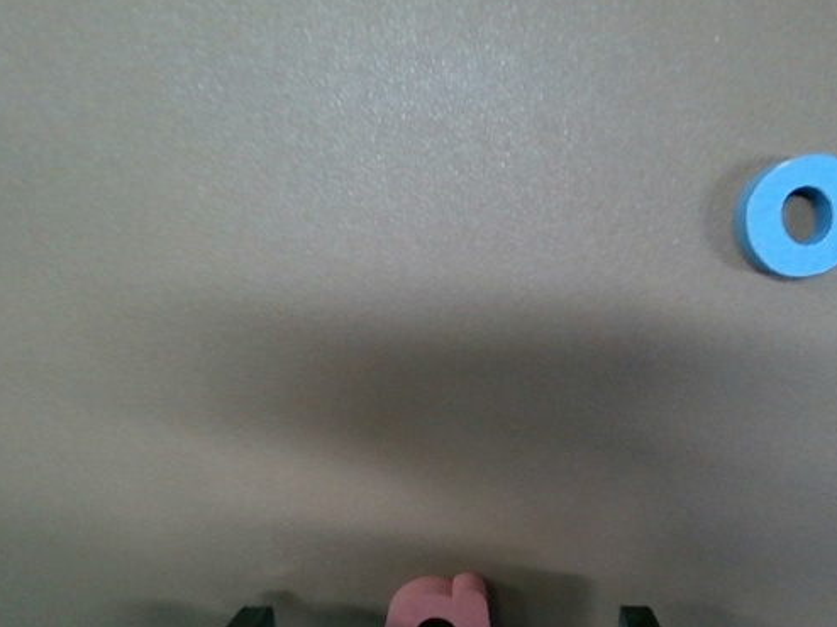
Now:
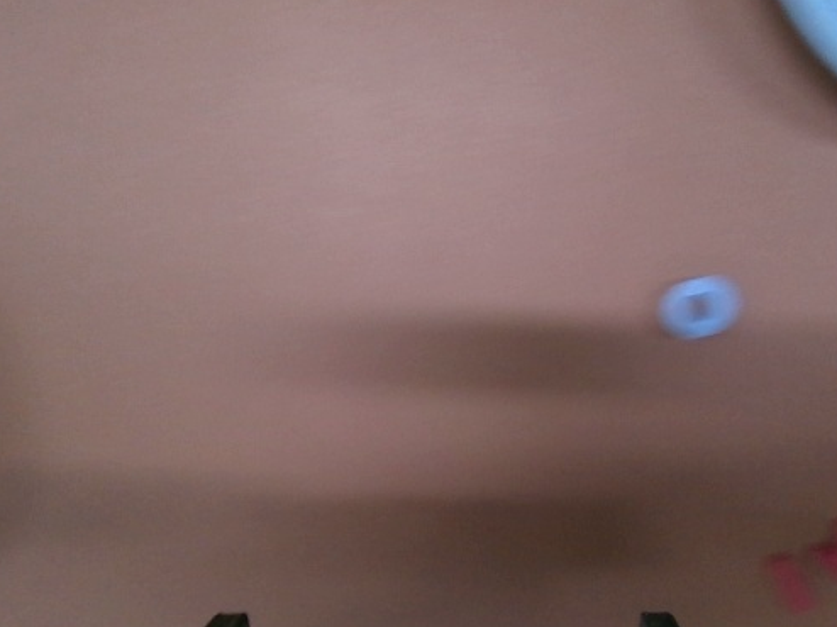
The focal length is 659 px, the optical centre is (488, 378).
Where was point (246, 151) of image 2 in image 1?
out of view
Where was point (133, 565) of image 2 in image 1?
out of view
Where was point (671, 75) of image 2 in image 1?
out of view
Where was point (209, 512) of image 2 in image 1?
out of view
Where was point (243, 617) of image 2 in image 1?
on the gripper
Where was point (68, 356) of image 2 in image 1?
out of view
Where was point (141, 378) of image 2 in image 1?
out of view
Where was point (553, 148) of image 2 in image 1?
out of view
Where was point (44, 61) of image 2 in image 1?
out of view
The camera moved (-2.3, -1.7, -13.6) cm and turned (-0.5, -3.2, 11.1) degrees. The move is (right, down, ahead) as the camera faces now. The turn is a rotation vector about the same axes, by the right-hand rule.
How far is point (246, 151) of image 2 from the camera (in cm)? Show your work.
Match in image 1: out of view, so can't triangulate
Estimated depth ≈ 25.7 cm
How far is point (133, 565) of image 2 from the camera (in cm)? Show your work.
Match in image 1: out of view, so can't triangulate
Estimated depth ≈ 29.3 cm
